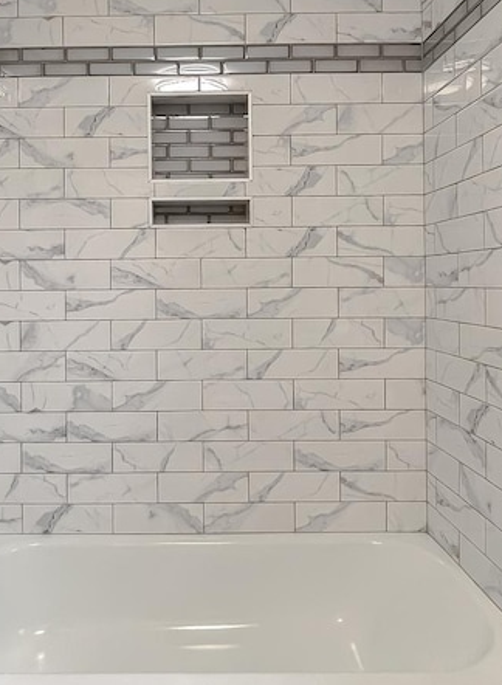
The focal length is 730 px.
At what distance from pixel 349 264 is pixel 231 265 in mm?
402

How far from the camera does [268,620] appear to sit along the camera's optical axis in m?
2.51

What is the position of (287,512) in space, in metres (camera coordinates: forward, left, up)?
(2.56, -0.12, -0.56)

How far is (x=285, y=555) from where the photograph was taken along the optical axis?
8.20ft

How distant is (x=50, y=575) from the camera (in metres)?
2.46

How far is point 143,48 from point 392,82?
0.86m

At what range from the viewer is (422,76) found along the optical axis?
244 centimetres

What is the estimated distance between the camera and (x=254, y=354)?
2.51 metres

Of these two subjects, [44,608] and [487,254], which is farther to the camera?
[44,608]

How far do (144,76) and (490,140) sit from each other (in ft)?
3.81

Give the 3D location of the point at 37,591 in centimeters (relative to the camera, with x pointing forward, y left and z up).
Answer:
(245, 70, -80)

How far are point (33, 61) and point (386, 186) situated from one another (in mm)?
1279

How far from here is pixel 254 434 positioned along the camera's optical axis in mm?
2535

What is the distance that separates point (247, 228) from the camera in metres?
2.47

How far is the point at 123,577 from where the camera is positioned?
2.48 meters

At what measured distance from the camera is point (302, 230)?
8.15 ft

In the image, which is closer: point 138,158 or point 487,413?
point 487,413

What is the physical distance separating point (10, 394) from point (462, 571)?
5.02ft

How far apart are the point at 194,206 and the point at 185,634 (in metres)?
1.42

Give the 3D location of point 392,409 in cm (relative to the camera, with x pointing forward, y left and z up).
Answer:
(256, -48, -22)
